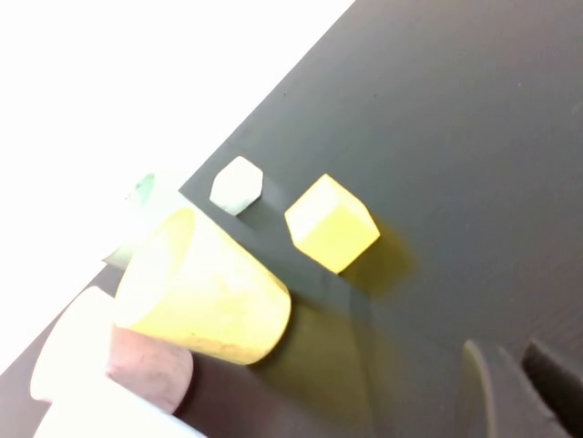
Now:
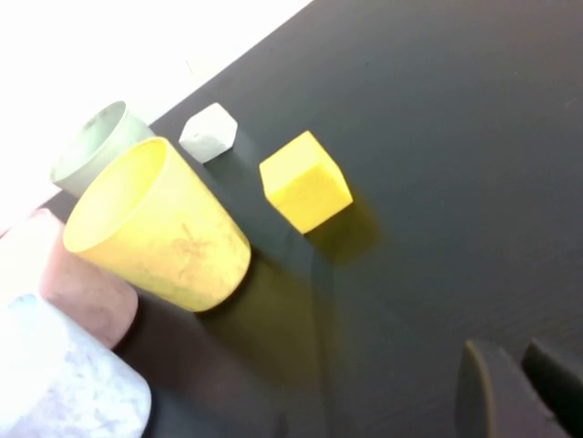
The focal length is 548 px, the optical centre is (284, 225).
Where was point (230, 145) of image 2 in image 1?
[259, 194]
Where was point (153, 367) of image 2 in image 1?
[215, 424]
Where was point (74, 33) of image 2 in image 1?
[100, 113]
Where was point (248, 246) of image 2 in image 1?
[287, 293]
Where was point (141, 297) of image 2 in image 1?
[195, 356]
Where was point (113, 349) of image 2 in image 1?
[174, 412]
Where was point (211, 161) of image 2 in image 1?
[243, 212]
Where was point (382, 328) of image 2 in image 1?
[425, 360]
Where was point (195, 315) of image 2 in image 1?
[247, 367]
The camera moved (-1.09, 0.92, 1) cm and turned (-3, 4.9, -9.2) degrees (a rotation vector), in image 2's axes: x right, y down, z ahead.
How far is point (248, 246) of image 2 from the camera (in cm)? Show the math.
Match in image 1: (287, 293)
Lens distortion: small
With the camera's turn undone = (287, 293) rotated by (3, -4.9, 9.2) degrees = (232, 260)
Disparity in x = 232 - 248 = -16 px
Pixels from centre = 232 - 284 = -52 px
Depth = (focal length · move right - pixels from centre · move ahead) / disparity = (548 · (-1.09) - (-52) · 1) / (-16) = (-597.32 - (-52)) / (-16) = -545.32 / (-16) = 34.1 cm
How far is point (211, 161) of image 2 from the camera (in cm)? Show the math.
Match in image 1: (243, 212)
Lens distortion: small
With the camera's turn undone = (243, 212) rotated by (3, -4.9, 9.2) degrees = (200, 173)
Disparity in y = 173 - 161 = 12 px
Pixels from centre = 173 - 225 = -52 px
Depth = (focal length · move down - pixels from centre · move ahead) / disparity = (548 · 0.92 - (-52) · 1) / 12 = (504.16 - (-52)) / 12 = 556.16 / 12 = 46.3 cm
